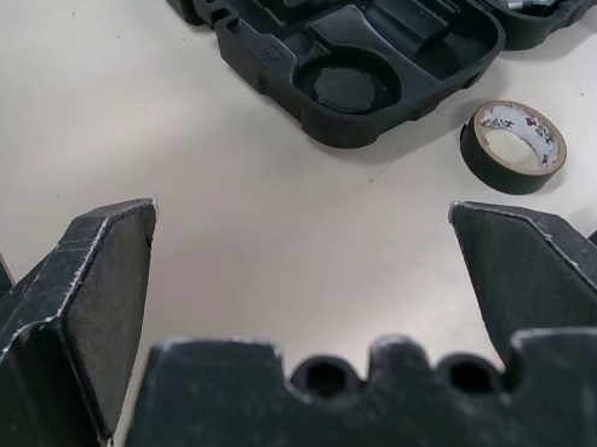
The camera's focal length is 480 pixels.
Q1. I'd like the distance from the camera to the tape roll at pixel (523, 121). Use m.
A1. about 0.244 m

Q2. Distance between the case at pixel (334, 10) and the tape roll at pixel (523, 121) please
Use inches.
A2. about 5.1 in

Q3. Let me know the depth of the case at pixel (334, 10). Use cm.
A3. about 29.4 cm

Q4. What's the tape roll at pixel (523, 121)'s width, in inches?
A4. about 1.9 in

